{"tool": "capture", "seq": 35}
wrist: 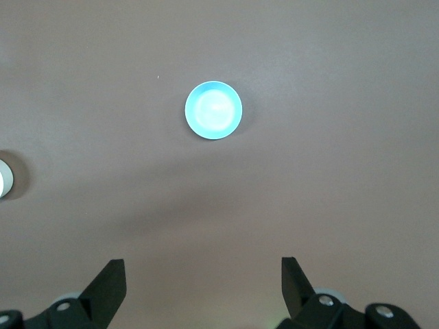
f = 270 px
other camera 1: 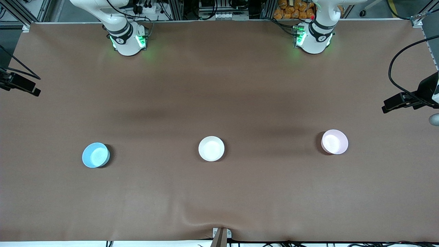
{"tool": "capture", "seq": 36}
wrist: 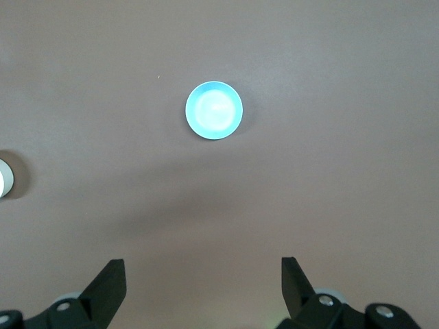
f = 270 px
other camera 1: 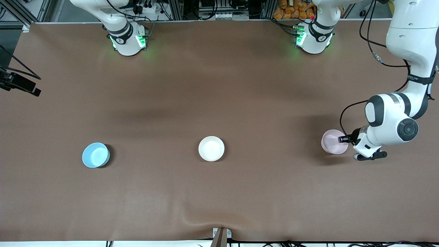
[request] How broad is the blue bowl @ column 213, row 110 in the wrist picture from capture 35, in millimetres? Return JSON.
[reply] {"value_mm": 125}
